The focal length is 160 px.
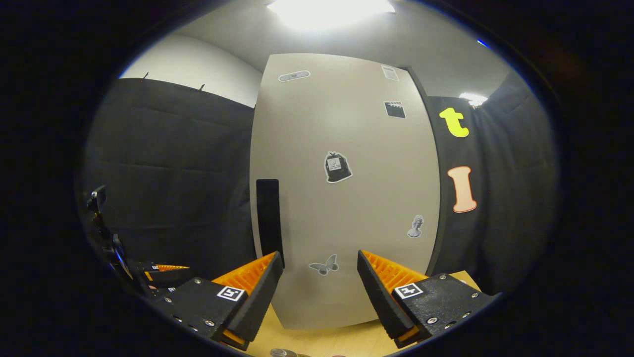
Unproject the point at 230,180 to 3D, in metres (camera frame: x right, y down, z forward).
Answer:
(-0.495, -0.013, 0.802)

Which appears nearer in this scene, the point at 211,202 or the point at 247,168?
the point at 211,202

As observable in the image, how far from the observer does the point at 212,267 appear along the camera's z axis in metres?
0.554

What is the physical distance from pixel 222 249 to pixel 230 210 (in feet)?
0.818

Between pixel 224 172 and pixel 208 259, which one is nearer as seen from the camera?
pixel 208 259

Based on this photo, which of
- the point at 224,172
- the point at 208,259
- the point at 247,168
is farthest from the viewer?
the point at 247,168

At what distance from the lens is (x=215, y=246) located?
61.8 centimetres

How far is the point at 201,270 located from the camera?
0.491 metres

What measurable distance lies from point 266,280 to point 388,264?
0.337 ft

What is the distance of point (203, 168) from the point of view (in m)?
0.643

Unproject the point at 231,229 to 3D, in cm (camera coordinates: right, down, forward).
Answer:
(-47.2, 29.0, 73.9)

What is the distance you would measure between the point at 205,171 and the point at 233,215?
1.022ft

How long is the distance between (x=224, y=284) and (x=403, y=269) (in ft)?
0.445

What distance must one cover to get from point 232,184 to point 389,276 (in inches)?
35.45

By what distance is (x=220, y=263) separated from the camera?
1.992ft

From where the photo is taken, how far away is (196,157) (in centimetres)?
60.6

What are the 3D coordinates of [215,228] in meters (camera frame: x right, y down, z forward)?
(-0.521, 0.268, 0.653)

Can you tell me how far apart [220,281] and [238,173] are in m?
0.899

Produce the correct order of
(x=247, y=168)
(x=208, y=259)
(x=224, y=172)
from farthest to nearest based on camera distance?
(x=247, y=168), (x=224, y=172), (x=208, y=259)

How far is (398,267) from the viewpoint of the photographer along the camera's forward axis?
3.95 inches

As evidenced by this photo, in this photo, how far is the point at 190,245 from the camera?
506 mm

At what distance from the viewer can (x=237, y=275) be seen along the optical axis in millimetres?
91
